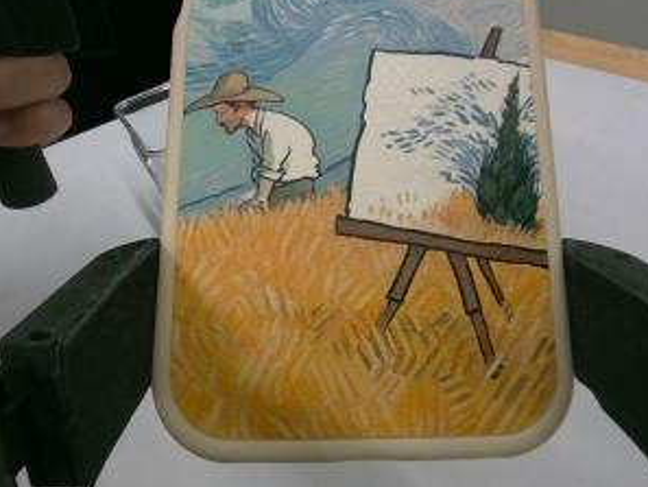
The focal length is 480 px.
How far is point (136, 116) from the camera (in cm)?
34.4
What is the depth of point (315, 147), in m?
0.088
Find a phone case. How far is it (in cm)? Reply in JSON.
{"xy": [361, 341], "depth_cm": 8.2}
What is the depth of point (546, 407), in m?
0.080
